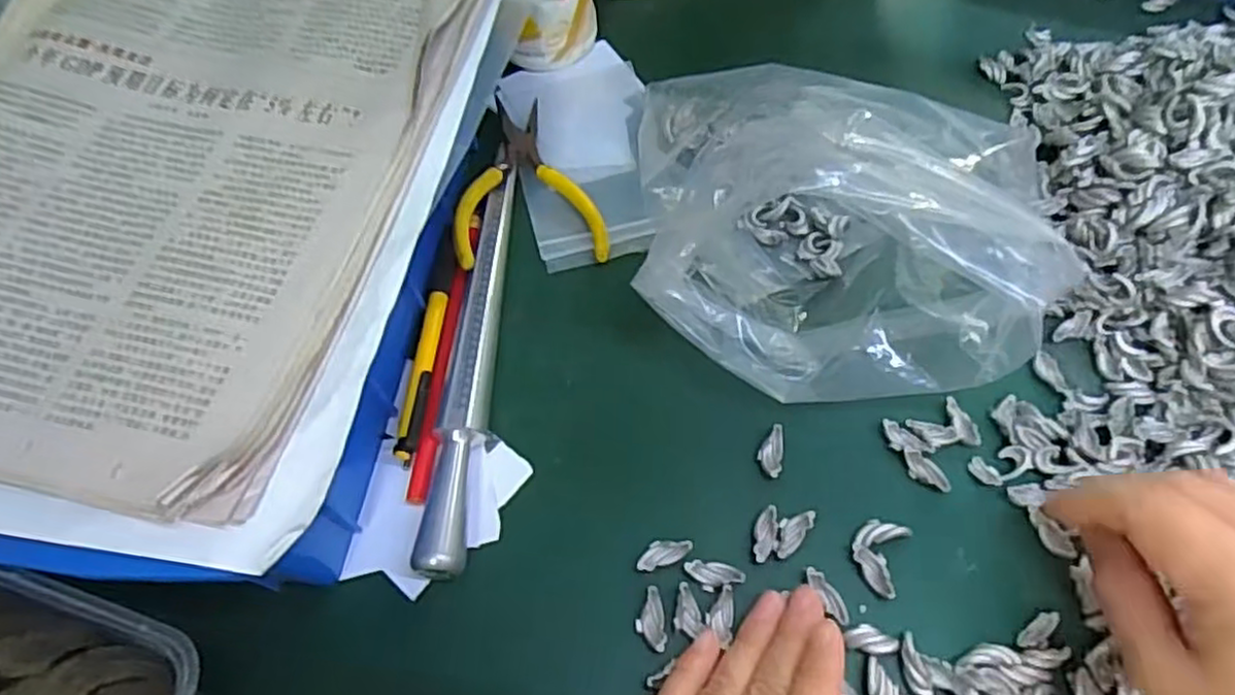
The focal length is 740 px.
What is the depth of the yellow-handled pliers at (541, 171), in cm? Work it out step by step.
Edges: (453, 232), (609, 232)
True span across the view ≈ 8.4 cm
Span in the image = 609 - 453 = 156 px
Distance = focal length · true span / span in the image = 740 · 8.4 / 156 = 39.8 cm
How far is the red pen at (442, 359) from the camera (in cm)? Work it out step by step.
Edges: (474, 215), (414, 505)
True span across the view ≈ 14.3 cm
Span in the image = √((474 - 414)² + (505 - 215)²) = 296 px
Distance = focal length · true span / span in the image = 740 · 14.3 / 296 = 35.8 cm
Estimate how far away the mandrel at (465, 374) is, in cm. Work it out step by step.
Edges: (514, 174), (434, 578)
True span across the view ≈ 19.7 cm
Span in the image = √((514 - 434)² + (578 - 174)²) = 412 px
Distance = focal length · true span / span in the image = 740 · 19.7 / 412 = 35.4 cm
